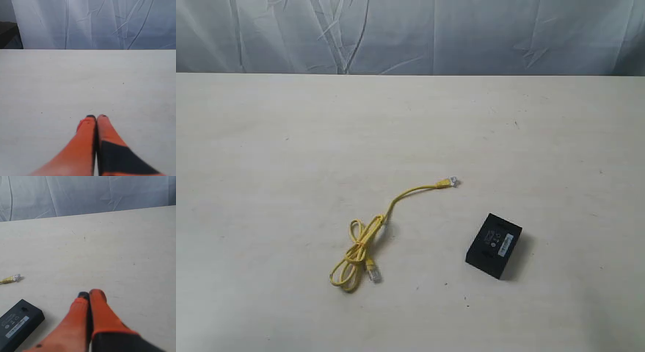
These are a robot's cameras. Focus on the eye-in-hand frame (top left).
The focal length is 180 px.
Prompt: I'm checking: the spot at pixel [175, 155] further than 48 cm from the camera?
Response: no

Prompt: If I'm looking through this camera, how far away is the spot at pixel [78, 68]? (Unit: cm)
Response: The camera is 56.7 cm from the spot at pixel [78, 68].

Prompt: Work out how much farther the spot at pixel [101, 11] lies from the camera than the spot at pixel [45, 90] does. (Unit: cm)
Response: Approximately 24.2 cm.

